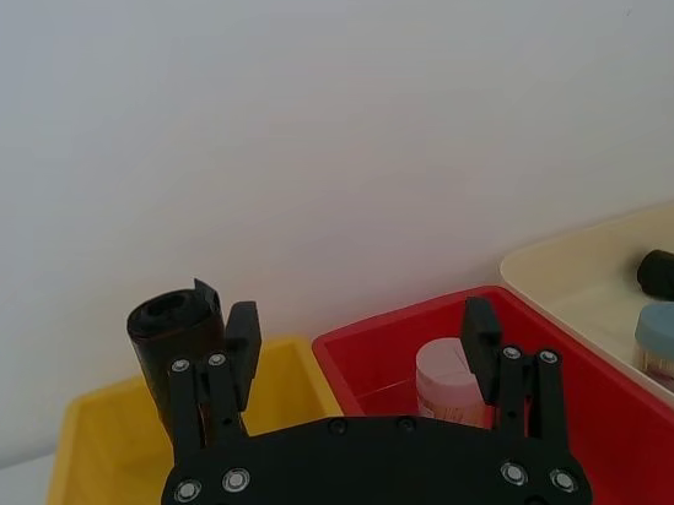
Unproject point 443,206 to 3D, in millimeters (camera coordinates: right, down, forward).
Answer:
(95, -41, 428)

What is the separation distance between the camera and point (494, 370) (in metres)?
0.145

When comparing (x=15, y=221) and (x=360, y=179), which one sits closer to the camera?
(x=15, y=221)

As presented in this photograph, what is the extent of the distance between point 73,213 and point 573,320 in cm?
45.6

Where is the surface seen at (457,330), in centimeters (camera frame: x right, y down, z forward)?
(10.8, 7.0, 43.0)

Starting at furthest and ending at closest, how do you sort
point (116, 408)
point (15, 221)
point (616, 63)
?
point (616, 63) → point (116, 408) → point (15, 221)

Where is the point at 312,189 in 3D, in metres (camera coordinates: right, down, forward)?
(-0.019, -0.049, 0.375)

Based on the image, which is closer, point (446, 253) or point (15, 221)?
point (15, 221)

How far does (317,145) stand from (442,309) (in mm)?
177

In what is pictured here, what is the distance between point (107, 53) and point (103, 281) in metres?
0.156

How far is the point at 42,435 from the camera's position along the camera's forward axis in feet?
1.306

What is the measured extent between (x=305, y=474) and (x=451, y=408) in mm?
227

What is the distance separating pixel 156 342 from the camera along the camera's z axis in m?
0.255

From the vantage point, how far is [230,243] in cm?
36.8

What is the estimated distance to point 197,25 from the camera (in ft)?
0.993

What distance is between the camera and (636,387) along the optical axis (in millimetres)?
303

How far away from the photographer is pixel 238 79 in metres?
0.323

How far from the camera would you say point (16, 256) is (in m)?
0.325

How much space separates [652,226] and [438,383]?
369mm

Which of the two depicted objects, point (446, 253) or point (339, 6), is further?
point (446, 253)

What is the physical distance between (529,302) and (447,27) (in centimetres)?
22.8

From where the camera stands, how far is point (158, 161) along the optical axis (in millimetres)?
326

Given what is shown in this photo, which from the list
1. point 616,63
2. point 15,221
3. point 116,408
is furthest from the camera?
point 616,63
